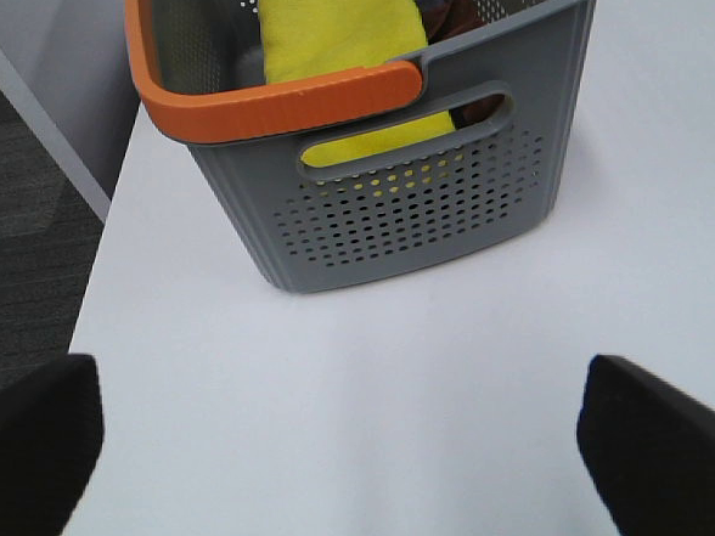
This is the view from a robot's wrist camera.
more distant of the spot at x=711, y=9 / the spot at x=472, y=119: The spot at x=711, y=9.
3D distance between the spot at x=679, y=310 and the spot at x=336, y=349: 21.3 cm.
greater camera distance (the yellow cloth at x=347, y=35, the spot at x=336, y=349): The yellow cloth at x=347, y=35.
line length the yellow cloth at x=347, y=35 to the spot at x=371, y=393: 28.5 cm.
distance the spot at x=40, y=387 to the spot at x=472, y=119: 30.8 cm.
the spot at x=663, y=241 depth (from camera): 39.9 cm.
